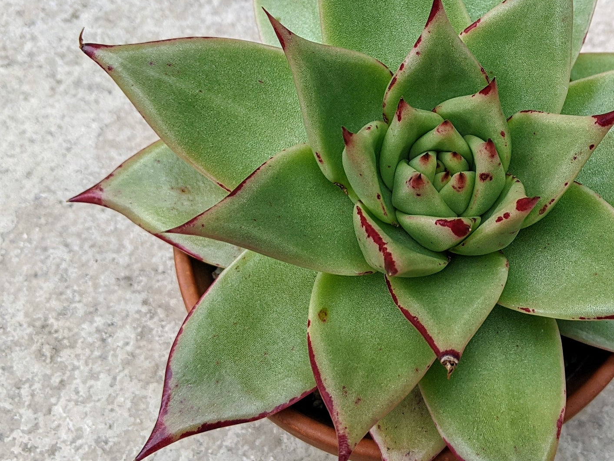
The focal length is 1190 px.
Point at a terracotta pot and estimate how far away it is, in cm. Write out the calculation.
Location: (366, 451)
Edges: (187, 305), (599, 390)
Size in pixels = sqrt((599 - 187)**2 + (390 - 305)**2) = 421 px
Real size ~ 13.8 cm
Distance from the camera = focal length * real size / size in pixels = 1190 * 13.8 / 421 = 39.0 cm
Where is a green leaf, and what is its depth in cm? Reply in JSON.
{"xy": [505, 410], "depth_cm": 34.3}
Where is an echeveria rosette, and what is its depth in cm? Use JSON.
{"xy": [423, 182], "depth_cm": 32.8}
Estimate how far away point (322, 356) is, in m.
0.323
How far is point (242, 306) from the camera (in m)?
0.349
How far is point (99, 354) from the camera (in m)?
0.484
